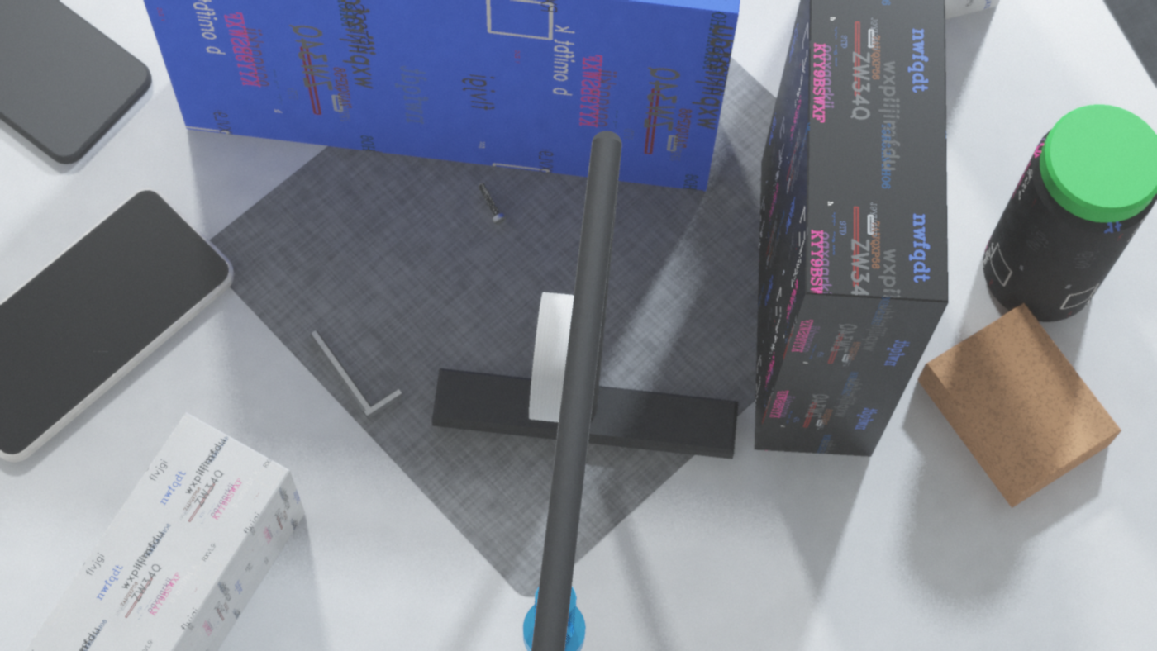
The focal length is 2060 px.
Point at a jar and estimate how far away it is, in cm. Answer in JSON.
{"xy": [1073, 211], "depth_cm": 100.2}
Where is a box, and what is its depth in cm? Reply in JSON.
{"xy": [1018, 405], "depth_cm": 107.8}
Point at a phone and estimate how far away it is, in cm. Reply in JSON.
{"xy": [99, 315], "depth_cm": 110.3}
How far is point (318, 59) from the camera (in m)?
1.06
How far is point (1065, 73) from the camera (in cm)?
118.1
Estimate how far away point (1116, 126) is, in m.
1.01
